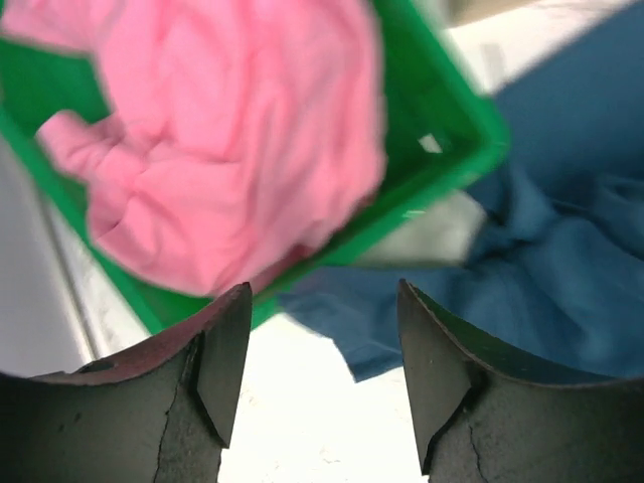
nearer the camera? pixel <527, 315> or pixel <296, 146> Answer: Closer: pixel <296, 146>
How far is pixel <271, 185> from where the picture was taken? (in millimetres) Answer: Approximately 237 mm.
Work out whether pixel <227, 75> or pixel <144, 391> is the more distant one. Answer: Pixel <227, 75>, I'd say.
